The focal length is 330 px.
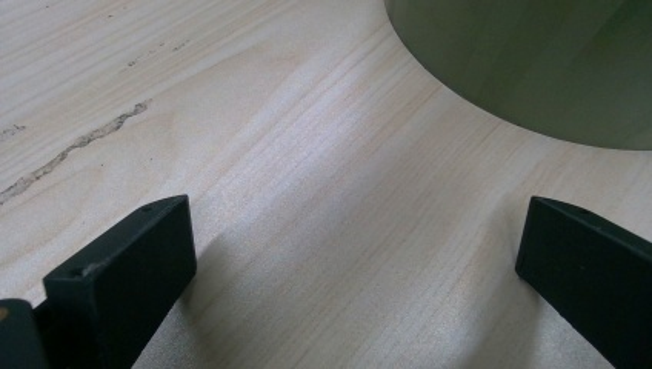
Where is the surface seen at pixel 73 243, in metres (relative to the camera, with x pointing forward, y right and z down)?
(0.099, -0.076, 0.018)

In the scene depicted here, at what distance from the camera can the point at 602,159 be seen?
11.3cm

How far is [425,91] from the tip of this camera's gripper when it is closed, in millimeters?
53

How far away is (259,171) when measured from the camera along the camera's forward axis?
0.11 metres

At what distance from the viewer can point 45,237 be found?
0.10 metres

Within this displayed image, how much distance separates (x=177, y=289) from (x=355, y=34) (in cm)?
11.8

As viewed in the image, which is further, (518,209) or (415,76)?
(415,76)

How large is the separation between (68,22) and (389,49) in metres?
0.14

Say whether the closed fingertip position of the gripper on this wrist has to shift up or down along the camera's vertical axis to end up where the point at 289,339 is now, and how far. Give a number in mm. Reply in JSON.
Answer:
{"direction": "down", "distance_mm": 33}

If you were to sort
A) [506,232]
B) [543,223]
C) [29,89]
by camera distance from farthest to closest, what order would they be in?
[29,89], [506,232], [543,223]

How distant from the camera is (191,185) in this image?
108 mm

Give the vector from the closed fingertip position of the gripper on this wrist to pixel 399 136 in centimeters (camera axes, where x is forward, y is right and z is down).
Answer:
(0.4, 1.6, -2.5)

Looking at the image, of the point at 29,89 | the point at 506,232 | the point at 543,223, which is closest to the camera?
the point at 543,223

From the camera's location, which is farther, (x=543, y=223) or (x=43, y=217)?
(x=43, y=217)

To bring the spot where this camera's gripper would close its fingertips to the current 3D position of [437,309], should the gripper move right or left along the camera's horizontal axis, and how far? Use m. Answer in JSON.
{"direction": "right", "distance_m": 0.021}

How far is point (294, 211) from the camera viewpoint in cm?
10.4

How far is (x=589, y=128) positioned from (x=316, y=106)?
0.303ft

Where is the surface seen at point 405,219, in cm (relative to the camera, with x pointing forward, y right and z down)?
(10.3, 2.4, 1.1)

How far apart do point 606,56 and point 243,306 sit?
0.391ft

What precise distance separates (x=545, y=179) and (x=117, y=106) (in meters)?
0.15

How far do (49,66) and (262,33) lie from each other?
8.5 cm

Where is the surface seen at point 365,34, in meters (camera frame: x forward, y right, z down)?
(0.140, 0.016, -0.063)

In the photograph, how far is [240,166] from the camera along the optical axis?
111 millimetres

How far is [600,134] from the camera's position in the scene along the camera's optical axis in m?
0.11

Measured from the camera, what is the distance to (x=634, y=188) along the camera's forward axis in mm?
108

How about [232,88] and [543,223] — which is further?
[232,88]

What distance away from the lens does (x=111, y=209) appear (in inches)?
4.10
